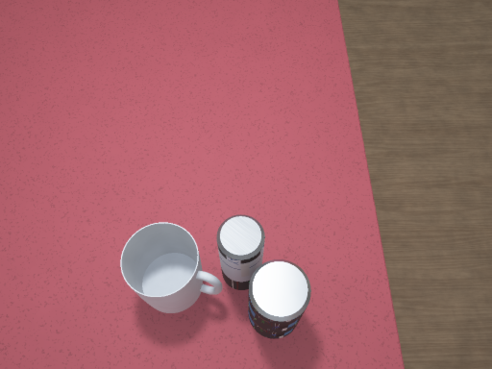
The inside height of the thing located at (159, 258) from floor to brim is 95 mm.
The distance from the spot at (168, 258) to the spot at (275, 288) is 191 mm.
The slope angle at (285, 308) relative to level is 0 deg.
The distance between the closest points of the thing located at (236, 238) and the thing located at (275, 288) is 9 mm.
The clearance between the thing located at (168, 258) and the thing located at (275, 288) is 34 mm.
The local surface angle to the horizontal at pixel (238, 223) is 0 deg.
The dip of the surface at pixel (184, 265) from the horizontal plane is 0 deg.
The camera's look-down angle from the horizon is 62 deg.
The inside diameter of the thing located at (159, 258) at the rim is 86 mm.
